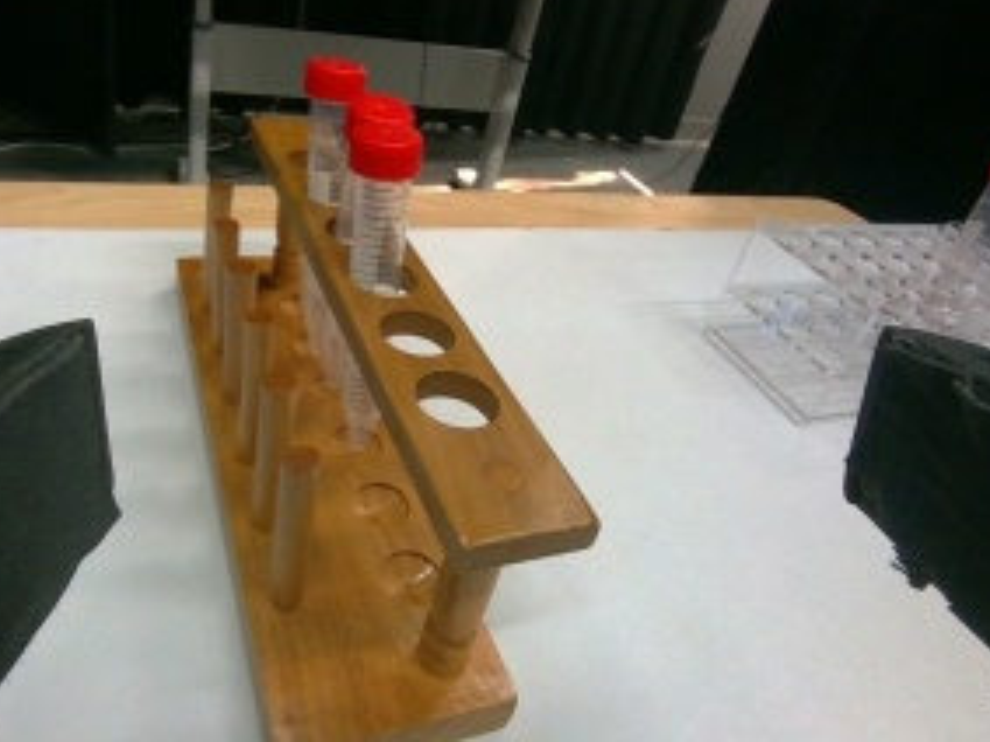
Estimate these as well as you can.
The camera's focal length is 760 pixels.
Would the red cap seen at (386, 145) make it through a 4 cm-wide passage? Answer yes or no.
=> yes
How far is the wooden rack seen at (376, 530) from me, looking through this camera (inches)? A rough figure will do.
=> That's 10 in.
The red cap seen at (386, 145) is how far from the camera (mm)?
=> Maybe 211 mm.
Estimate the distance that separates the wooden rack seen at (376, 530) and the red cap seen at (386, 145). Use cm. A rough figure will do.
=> approx 12 cm
